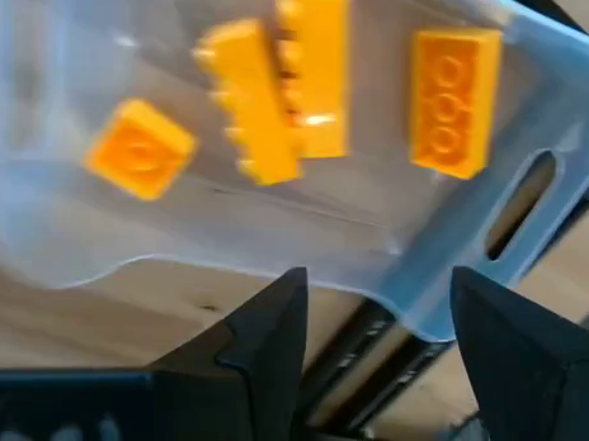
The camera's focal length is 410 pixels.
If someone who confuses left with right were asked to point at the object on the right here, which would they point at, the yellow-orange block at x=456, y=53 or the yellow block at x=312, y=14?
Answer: The yellow block
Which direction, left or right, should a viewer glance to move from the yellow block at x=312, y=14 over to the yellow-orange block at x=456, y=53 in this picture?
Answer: Right
